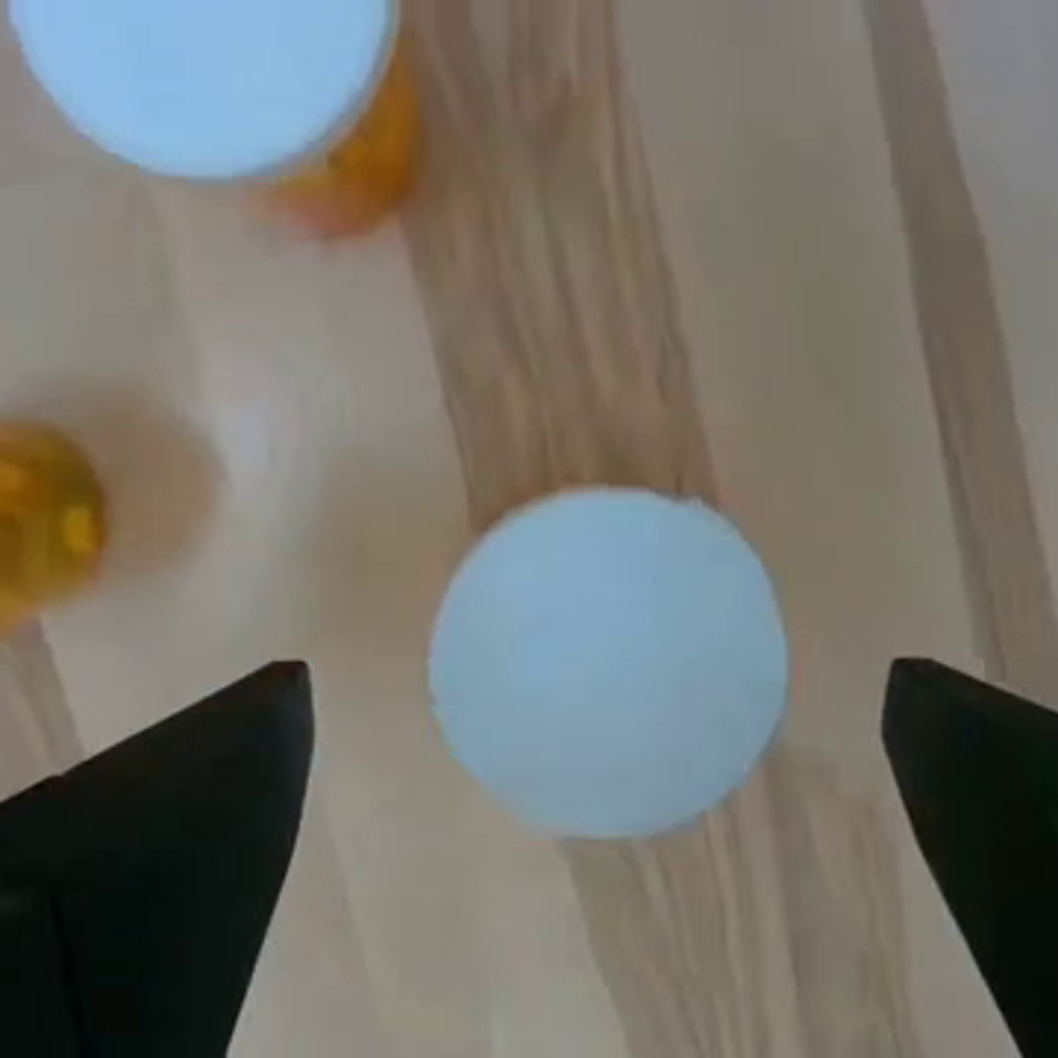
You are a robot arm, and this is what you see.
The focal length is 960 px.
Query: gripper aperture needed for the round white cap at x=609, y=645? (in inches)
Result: 1.7 inches, roughly.
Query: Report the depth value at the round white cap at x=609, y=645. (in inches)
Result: Approximately 4.6 inches.
